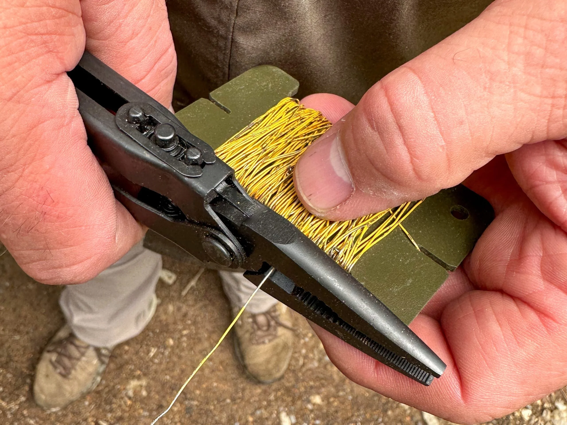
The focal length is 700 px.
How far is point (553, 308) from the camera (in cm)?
71.9
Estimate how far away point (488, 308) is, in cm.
73.7
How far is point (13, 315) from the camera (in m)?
1.198
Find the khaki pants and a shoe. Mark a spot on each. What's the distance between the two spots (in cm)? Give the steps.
Khaki pants: pixel (134, 298), depth ~ 112.9 cm
Shoe: pixel (67, 370), depth ~ 114.5 cm
Difference in the image plane ~ 16.5 cm
Depth difference = 114.5 - 112.9 = 1.6 cm
Straight-line distance = sqrt(difference in the image plane**2 + depth difference**2) = sqrt(16.5**2 + 1.6**2) = 16.6 cm
